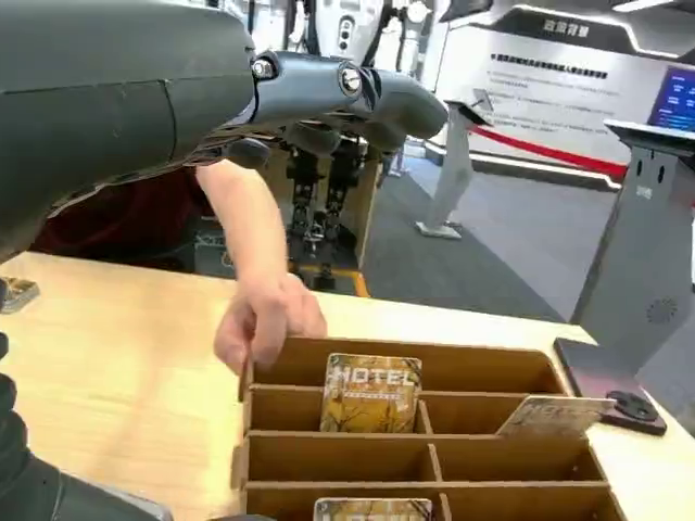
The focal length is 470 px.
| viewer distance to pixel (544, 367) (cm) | 30.8 |
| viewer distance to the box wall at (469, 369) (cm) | 30.1 |
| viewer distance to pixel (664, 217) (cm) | 121.1 |
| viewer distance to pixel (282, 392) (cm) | 26.4 |
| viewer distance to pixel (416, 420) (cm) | 26.3 |
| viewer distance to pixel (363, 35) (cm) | 157.9 |
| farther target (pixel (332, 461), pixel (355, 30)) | pixel (355, 30) |
